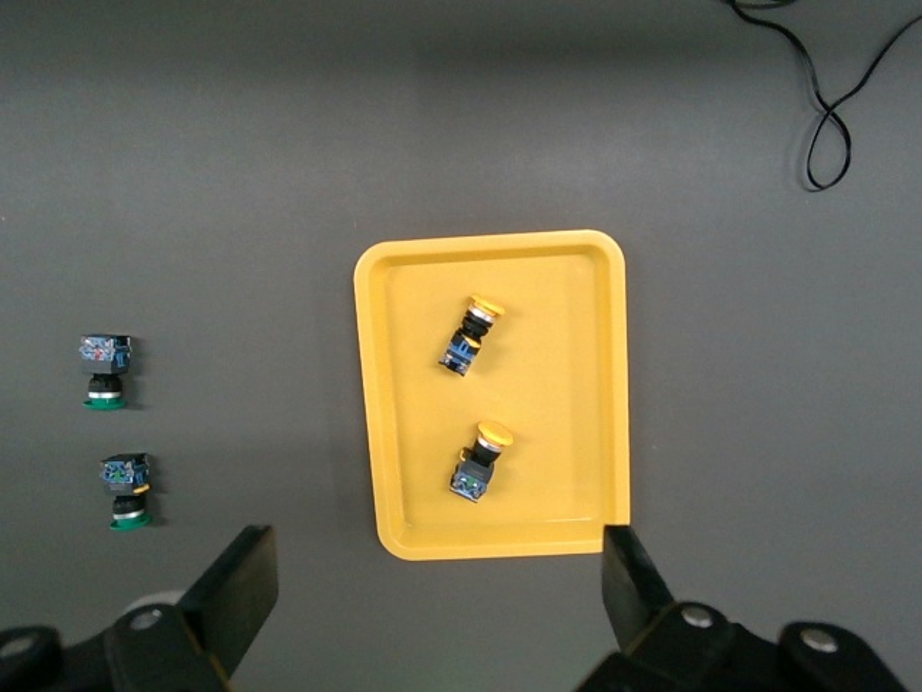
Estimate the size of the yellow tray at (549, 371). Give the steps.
Physical size ≈ 33.0 cm
Edges: (487, 236), (504, 556)
Apparent size = √((504 - 487)² + (556 - 236)²) = 320 px
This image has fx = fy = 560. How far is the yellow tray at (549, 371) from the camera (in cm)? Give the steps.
Depth = focal length · physical size / apparent size = 560 · 33.0 / 320 = 57.8 cm
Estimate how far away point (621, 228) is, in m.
0.56
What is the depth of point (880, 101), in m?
0.53
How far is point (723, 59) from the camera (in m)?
0.53
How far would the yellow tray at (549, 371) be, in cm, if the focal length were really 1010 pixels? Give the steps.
Depth = focal length · physical size / apparent size = 1010 · 33.0 / 320 = 104.2 cm
